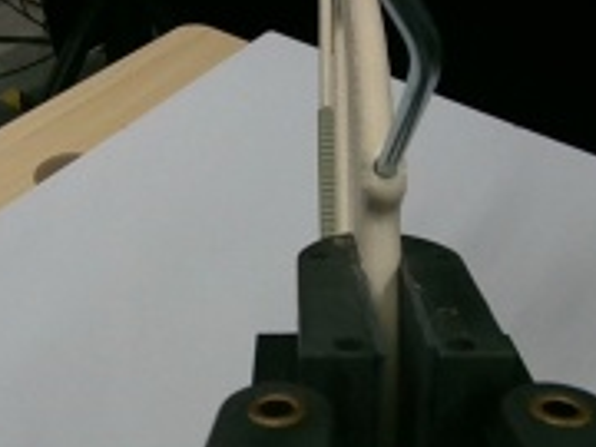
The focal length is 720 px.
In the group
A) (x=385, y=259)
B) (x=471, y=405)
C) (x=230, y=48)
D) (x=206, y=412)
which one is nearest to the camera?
(x=471, y=405)

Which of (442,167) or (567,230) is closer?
(567,230)

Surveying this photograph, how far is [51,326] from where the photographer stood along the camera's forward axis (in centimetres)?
41.5

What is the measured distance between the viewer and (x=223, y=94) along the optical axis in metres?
0.60

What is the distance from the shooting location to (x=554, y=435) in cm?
6.6

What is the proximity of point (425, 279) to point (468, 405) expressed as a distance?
0.02 metres

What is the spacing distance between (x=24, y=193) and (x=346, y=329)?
0.49 meters

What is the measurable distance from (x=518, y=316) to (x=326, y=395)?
15.24 inches

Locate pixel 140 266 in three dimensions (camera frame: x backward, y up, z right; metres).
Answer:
(-0.454, -0.027, -0.098)

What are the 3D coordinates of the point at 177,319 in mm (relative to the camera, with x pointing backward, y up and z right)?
(-424, -57, -71)

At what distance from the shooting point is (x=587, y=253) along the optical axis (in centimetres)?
48.6

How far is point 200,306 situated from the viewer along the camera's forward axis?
17.02 inches

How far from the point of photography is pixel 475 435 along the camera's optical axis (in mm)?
78

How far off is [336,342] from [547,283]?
1.361 feet

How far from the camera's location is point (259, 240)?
1.562 feet

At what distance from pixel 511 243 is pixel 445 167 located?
0.09m

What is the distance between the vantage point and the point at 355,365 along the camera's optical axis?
0.08 metres

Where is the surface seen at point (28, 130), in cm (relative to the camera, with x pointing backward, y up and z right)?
(-58.4, 7.4, -21.7)

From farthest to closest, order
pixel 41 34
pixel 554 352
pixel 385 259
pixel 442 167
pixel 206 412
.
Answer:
pixel 41 34
pixel 442 167
pixel 554 352
pixel 206 412
pixel 385 259

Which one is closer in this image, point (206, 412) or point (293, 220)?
point (206, 412)

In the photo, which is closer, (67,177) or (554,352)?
(554,352)

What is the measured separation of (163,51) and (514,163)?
34.2cm

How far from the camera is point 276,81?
0.62 m
